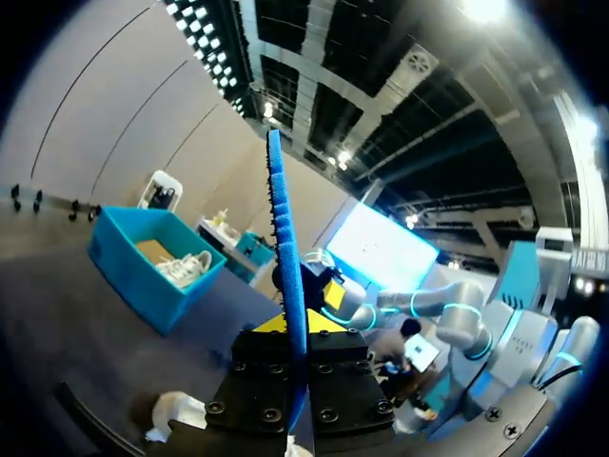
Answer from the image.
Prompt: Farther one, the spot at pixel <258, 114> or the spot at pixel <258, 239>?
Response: The spot at pixel <258, 114>

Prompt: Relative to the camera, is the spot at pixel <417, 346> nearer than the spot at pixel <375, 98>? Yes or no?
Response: Yes

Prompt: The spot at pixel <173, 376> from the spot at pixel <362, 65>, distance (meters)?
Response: Around 4.56 metres

